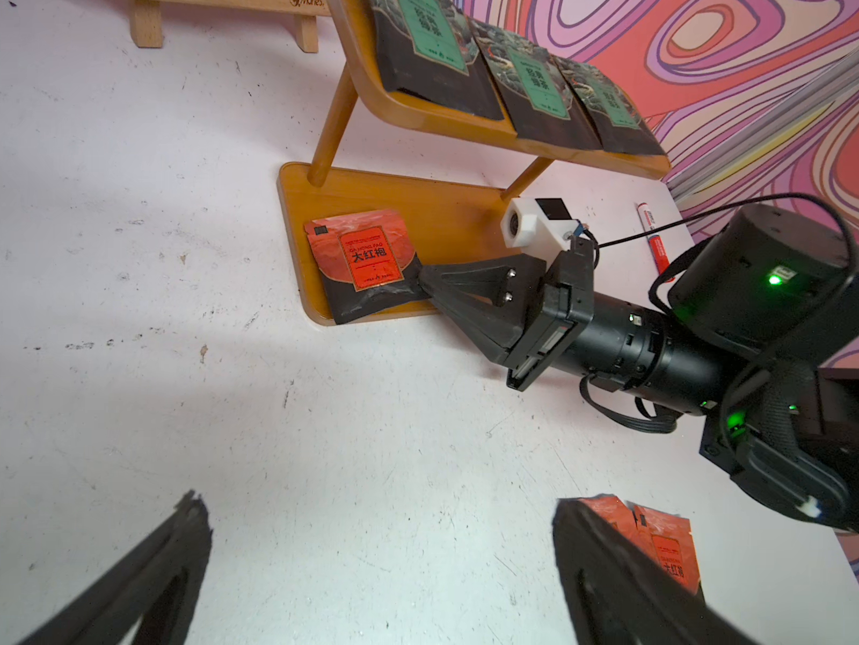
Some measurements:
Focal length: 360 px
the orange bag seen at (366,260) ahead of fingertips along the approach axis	198 millimeters
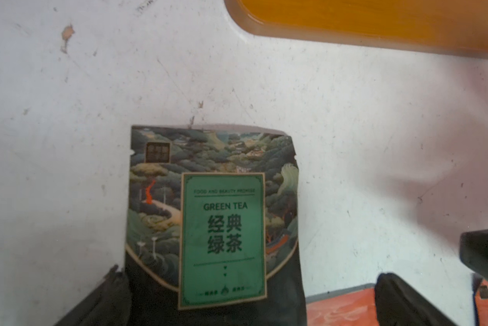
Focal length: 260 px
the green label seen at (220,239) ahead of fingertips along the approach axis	19 millimeters
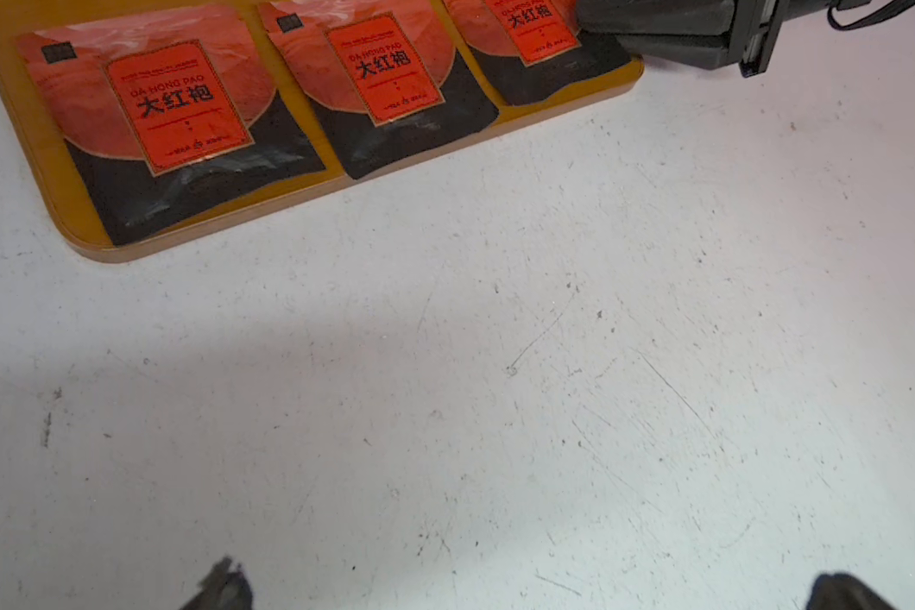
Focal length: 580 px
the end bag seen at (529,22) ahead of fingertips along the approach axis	281 millimeters
